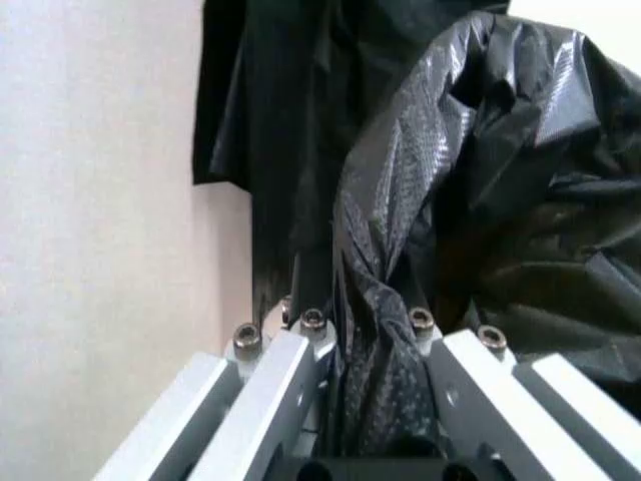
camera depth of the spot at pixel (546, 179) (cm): 13.6
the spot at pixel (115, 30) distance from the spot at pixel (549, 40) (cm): 28.9
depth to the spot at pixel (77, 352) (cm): 31.3
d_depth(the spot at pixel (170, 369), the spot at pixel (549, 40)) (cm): 22.2
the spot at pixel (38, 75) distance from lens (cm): 24.3
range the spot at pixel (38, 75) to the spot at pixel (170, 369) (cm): 23.5
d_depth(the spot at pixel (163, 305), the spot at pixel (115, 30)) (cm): 8.0
